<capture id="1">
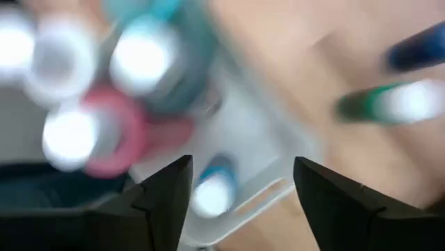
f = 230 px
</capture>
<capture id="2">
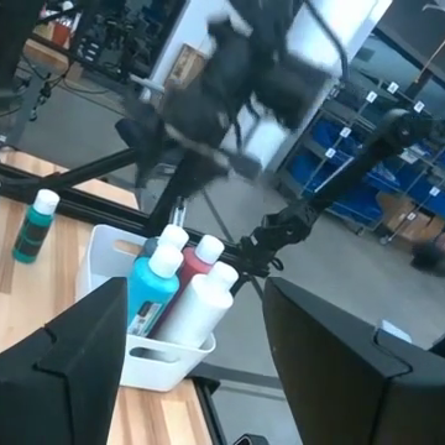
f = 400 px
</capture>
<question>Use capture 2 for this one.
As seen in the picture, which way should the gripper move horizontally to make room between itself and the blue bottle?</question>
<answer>right</answer>
